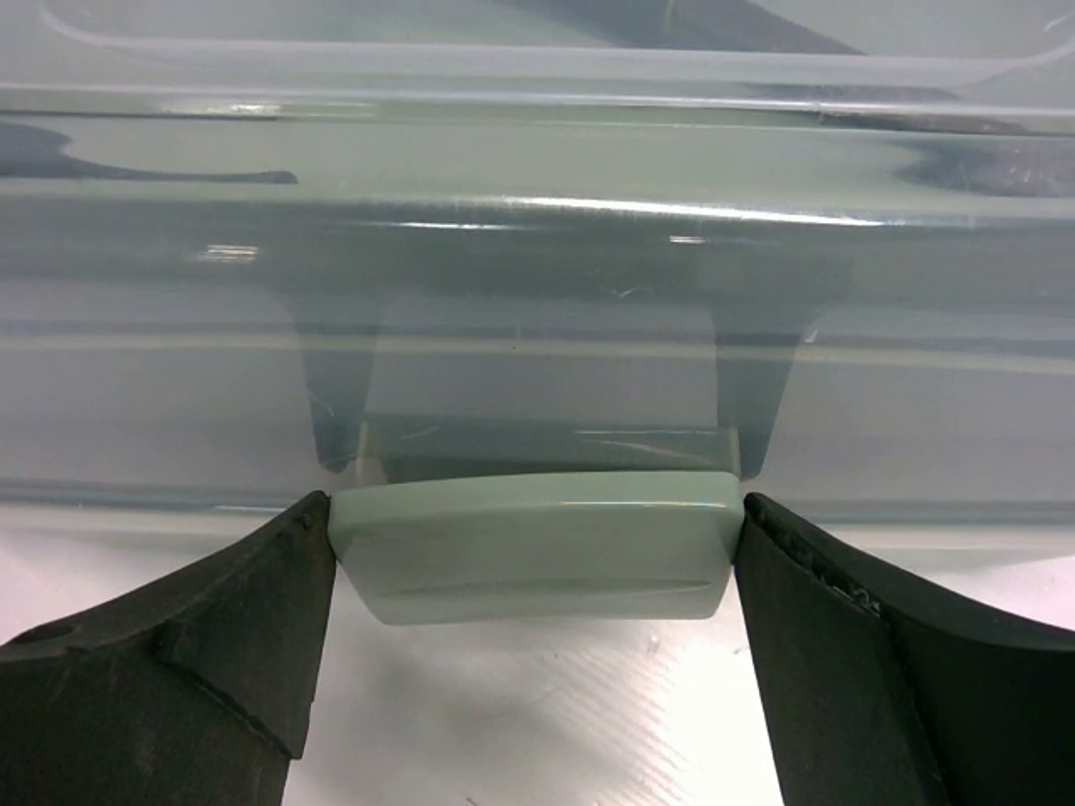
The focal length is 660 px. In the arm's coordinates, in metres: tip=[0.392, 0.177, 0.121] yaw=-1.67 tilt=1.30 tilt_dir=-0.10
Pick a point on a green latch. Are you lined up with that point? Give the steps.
Green latch: pixel (538, 541)
Going straight down, the gripper lands at: (530, 507)
Gap right in the image ≈ 0.001 m
Gap up in the image ≈ -0.012 m
Image right, in the arm's axes = (cos(yaw), sin(yaw)) = (cos(-1.67), sin(-1.67)) = (-0.099, -0.995)
Image up, in the arm's axes = (-sin(yaw), cos(yaw)) = (0.995, -0.099)
Move = gap right × image right + gap up × image up = 0.001 × (-0.099, -0.995) + (-0.012) × (0.995, -0.099) = (-0.012, 0.000) m
New position = tip + move = (0.392, 0.177) + (-0.012, 0.000) = (0.380, 0.177) m
Distance to move = √((-0.012)² + 0.000²) = 0.012 m
Lined up (within 0.02 m)? 0.012 < 0.02, so yes
